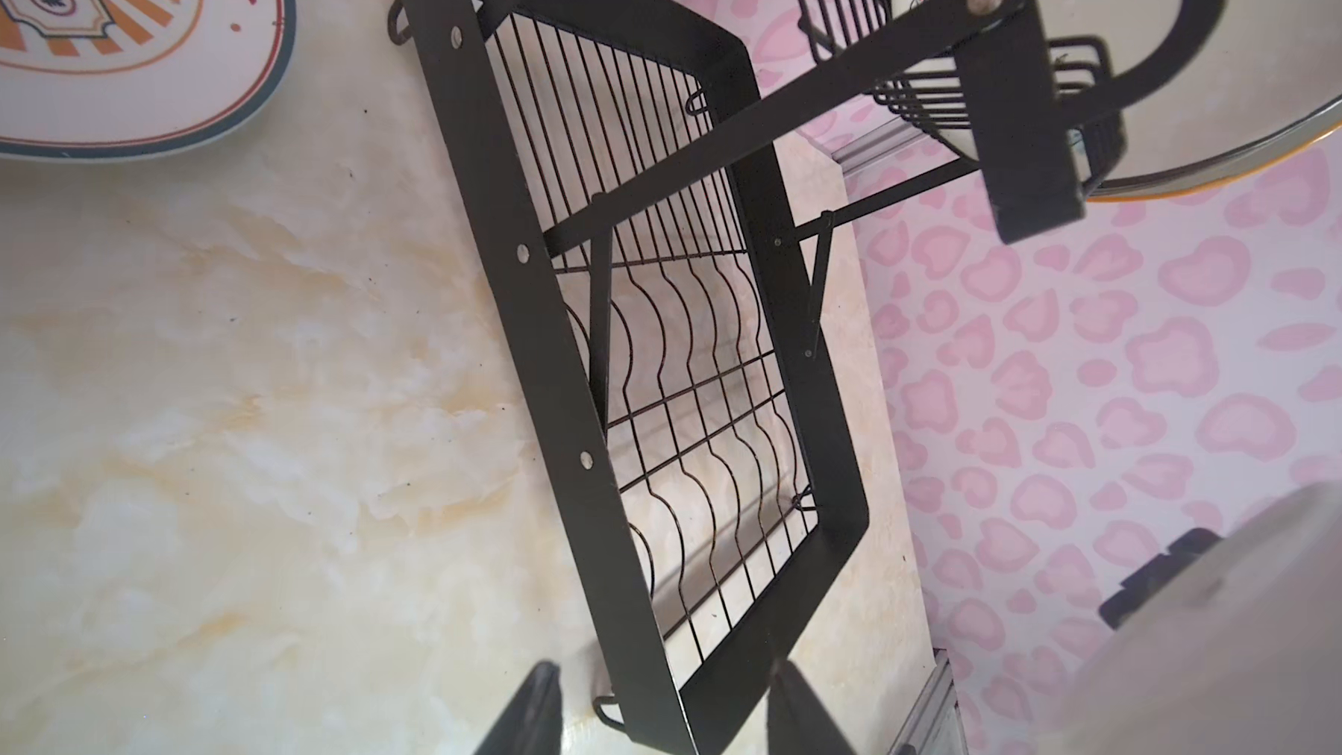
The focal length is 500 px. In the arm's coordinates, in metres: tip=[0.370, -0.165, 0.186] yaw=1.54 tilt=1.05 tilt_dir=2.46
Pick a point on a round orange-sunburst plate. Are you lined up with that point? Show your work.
Round orange-sunburst plate: pixel (125, 57)
Where the gripper would land, going straight down: (345, 624)
Offset right in the picture ≈ -0.105 m
Offset up in the picture ≈ 0.192 m
Picture right, in the arm's axes = (cos(yaw), sin(yaw)) = (cos(1.54), sin(1.54)) = (0.031, 1.000)
Picture up, in the arm's axes = (-sin(yaw), cos(yaw)) = (-1.000, 0.031)
Move = offset right * picture right + offset up * picture up = -0.105 * (0.031, 1.000) + 0.192 * (-1.000, 0.031) = (-0.195, -0.099) m
New position = tip + move = (0.370, -0.165) + (-0.195, -0.099) = (0.175, -0.264) m
Length of the move = sqrt((-0.195)^2 + (-0.099)^2) = 0.219 m
Lined up (within 0.02 m)? 0.219 >= 0.02, so no
